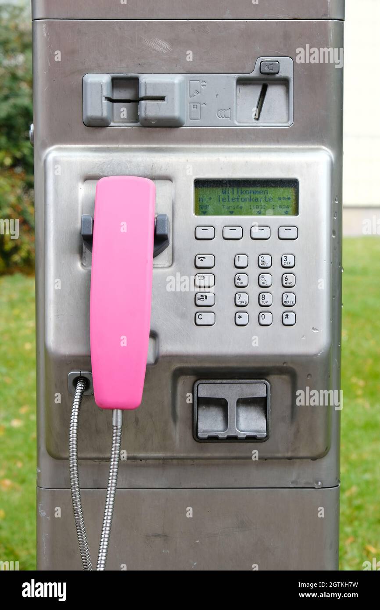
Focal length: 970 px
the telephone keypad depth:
95 cm
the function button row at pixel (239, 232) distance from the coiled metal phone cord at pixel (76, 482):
29 cm
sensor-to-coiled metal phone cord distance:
90 cm
